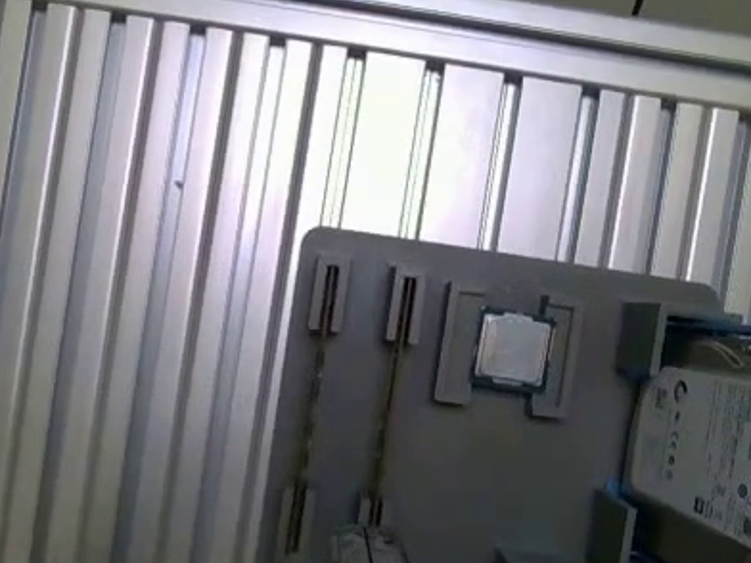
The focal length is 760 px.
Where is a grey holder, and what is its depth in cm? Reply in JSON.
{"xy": [462, 500], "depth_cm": 37.0}
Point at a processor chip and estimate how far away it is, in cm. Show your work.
Pixel: (518, 349)
Opposite edges: (506, 387), (520, 314)
Size in the image = √((520 − 506)² + (387 − 314)²) = 74 px
Actual size ≈ 3.5 cm
Distance from the camera = focal length × actual size ÷ size in the image = 760 × 3.5 ÷ 74 = 35.9 cm
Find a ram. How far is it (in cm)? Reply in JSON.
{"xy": [386, 410], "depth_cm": 36.7}
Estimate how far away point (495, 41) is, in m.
0.375
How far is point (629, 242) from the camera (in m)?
0.374
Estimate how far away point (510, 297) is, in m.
0.365
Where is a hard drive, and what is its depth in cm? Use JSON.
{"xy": [748, 460], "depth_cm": 27.5}
